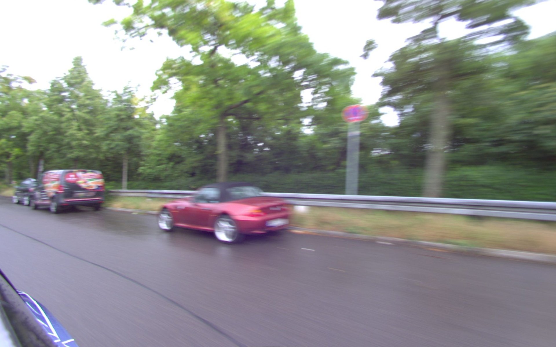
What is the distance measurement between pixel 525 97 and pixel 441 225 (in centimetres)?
515

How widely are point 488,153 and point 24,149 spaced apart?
105 feet

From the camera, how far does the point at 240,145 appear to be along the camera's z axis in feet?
54.5

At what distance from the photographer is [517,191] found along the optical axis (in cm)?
812

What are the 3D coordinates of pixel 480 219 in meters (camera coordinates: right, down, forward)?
(3.94, 0.86, 5.50)

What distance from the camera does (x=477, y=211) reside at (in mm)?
5513

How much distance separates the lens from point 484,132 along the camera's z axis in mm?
9570

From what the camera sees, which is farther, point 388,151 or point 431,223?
point 388,151

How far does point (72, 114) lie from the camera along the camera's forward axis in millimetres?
18493

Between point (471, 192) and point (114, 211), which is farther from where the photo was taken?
point (114, 211)

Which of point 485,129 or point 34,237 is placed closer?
point 34,237

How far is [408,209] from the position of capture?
246 inches

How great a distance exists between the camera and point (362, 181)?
34.8 ft

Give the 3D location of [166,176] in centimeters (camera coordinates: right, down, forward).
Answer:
(-711, 26, 1909)

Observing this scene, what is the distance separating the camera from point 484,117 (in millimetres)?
10079

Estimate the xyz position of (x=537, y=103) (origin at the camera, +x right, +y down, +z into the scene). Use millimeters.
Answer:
(7152, -1830, 7849)

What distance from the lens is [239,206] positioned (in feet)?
19.5

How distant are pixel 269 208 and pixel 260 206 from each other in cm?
29

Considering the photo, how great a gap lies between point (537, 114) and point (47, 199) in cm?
1843

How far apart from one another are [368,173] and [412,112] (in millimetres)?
2769

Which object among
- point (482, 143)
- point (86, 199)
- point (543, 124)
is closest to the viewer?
point (543, 124)

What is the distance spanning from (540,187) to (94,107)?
21059 mm

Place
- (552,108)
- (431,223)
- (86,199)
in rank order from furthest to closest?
(86,199)
(552,108)
(431,223)
